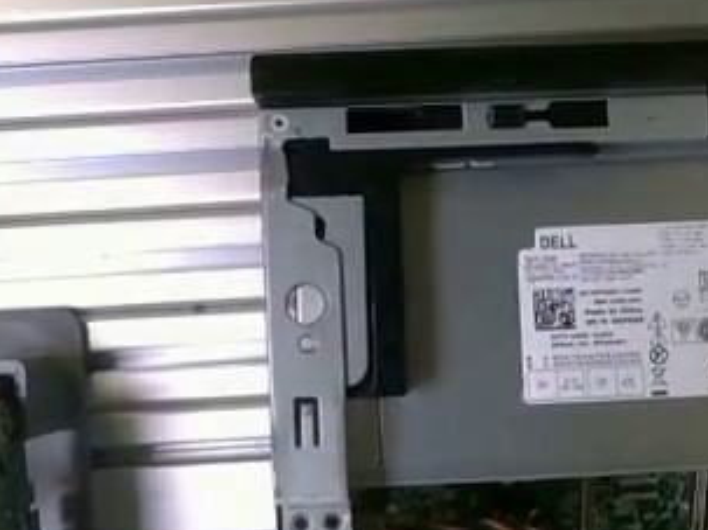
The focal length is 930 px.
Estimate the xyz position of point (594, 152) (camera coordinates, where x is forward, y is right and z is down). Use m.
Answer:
(0.221, 0.057, -0.026)

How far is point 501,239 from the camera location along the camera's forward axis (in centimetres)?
22.3

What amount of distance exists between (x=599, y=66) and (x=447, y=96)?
0.116 feet

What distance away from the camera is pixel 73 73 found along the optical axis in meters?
0.381

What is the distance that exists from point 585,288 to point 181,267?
199mm

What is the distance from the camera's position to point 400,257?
0.210 m

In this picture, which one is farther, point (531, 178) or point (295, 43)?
point (295, 43)

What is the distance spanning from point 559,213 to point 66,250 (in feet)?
0.741

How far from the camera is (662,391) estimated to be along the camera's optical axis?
22.1 centimetres

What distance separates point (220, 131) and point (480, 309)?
0.626ft

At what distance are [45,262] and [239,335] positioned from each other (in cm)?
8.4

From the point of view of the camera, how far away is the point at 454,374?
22.0 cm

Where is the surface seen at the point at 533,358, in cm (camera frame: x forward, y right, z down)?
(22.0, 4.3, 2.3)

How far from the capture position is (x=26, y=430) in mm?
331

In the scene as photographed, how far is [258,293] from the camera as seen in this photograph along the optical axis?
1.232 ft

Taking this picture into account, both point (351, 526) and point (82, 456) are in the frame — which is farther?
point (82, 456)

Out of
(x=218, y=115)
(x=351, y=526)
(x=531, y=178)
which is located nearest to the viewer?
(x=351, y=526)

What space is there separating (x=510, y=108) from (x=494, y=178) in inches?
0.72

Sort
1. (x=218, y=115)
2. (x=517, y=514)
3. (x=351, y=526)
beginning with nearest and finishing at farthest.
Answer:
(x=351, y=526)
(x=517, y=514)
(x=218, y=115)

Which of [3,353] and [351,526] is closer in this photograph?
[351,526]

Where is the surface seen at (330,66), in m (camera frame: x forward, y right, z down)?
(0.213, -0.005, -0.044)

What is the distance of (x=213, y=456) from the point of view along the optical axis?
0.370 m

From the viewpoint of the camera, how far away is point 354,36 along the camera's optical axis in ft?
1.255
